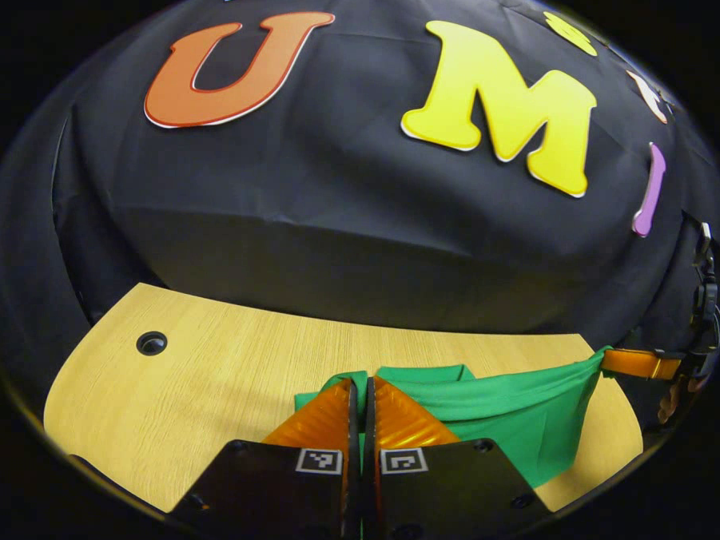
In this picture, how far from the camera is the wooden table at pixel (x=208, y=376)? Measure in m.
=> ~0.260 m.
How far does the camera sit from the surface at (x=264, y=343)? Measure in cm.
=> ~34.1 cm.
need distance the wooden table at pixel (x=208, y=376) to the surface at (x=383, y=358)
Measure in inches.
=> ~9.9 in.
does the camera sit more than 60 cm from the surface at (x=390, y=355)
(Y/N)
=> N.
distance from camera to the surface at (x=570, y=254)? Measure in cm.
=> ~35.0 cm.
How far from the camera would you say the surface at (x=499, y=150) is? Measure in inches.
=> ~11.3 in.
